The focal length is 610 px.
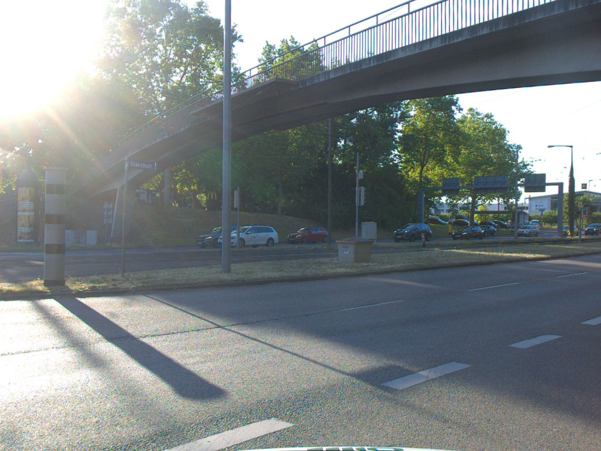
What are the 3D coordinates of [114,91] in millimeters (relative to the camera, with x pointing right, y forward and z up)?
(-15728, 51898, 10829)

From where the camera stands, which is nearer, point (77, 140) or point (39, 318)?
point (39, 318)

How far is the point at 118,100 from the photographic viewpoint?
52328mm

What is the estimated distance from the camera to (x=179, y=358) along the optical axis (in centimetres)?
701

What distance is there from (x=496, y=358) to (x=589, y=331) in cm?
298

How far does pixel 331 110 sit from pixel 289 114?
2.45 metres

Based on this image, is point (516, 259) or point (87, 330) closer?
point (87, 330)

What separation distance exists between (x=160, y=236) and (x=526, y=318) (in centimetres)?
4534

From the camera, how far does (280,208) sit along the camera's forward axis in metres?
65.5

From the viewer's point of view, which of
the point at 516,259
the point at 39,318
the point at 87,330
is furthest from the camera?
the point at 516,259

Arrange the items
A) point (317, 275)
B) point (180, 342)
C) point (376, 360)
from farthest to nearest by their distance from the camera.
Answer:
point (317, 275), point (180, 342), point (376, 360)

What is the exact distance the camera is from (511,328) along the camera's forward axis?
9.45 m

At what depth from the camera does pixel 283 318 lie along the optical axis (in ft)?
33.2

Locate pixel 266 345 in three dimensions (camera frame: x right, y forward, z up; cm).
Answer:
(-44, 781, -147)

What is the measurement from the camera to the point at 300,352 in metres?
7.40

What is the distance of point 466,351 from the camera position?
7.63m

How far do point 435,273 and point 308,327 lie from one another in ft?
35.6

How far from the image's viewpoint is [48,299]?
1194cm

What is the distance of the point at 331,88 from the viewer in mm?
22774

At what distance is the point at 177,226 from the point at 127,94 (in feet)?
39.1

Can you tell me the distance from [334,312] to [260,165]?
51.0m

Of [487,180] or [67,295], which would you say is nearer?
[67,295]

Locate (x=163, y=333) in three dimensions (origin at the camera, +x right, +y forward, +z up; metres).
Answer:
(-1.92, 8.64, -1.45)
